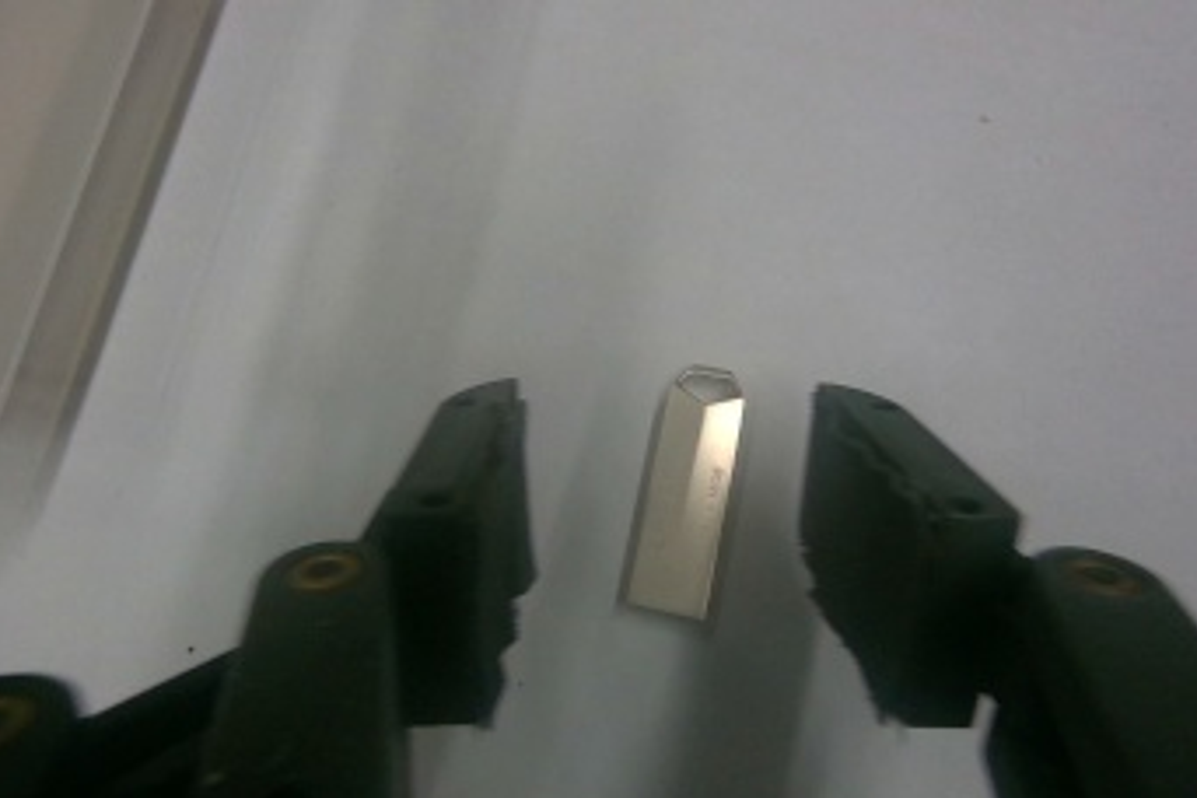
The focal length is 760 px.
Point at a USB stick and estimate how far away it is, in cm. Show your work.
Pixel: (687, 491)
Edge pixels: (664, 611), (707, 370)
Size in pixels = sqrt((707 - 664)**2 + (611 - 370)**2) = 245 px
Actual size ~ 3.9 cm
Distance = focal length * actual size / size in pixels = 760 * 3.9 / 245 = 12.1 cm
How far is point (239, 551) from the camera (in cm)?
12.4
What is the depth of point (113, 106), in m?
0.15
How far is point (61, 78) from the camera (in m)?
0.15
